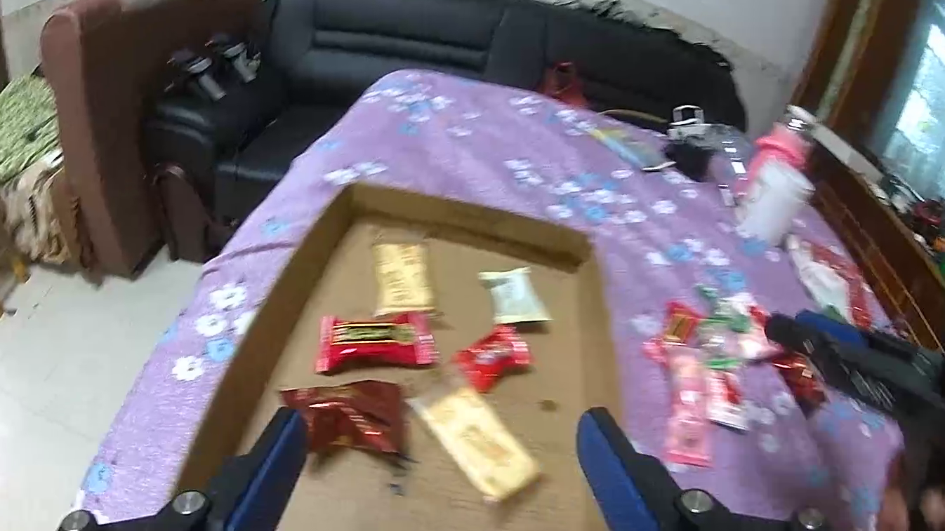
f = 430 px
**Question:** For which would a laser rangefinder at the camera measure a shorter light flight time: the pink-and-white bottle near (x=777, y=175) or the red bar?
A) the red bar B) the pink-and-white bottle
**Answer:** A)

**Question:** To help a person at the camera spot the white-green packet near (x=512, y=297), should I tell them it's right or left of the pink-and-white bottle near (x=777, y=175)?
A) right B) left
**Answer:** B)

**Question:** If this image were projected onto a thin screen and watched from behind the screen, would the pink-and-white bottle near (x=777, y=175) appear to the left or right of the white-green packet near (x=512, y=297)?
A) right B) left
**Answer:** B)

**Question:** If you scatter-plot the objects' pixel coordinates on matplotlib's default y-up axes without inverting them, which of the tan packet near (x=402, y=278) or the pale yellow wrapper is plotted higher?
A) the pale yellow wrapper B) the tan packet
**Answer:** A)

